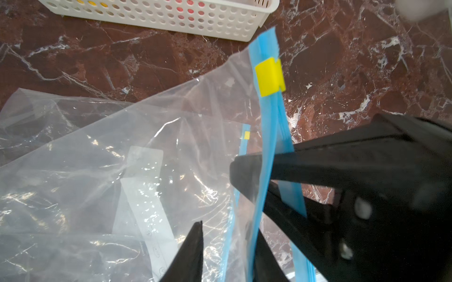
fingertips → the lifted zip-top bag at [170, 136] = 20.0 centimetres
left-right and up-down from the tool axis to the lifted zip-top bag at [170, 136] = left 9.1 centimetres, down 2.7 centimetres
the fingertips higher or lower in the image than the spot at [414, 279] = higher
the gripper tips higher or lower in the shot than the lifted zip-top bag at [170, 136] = lower
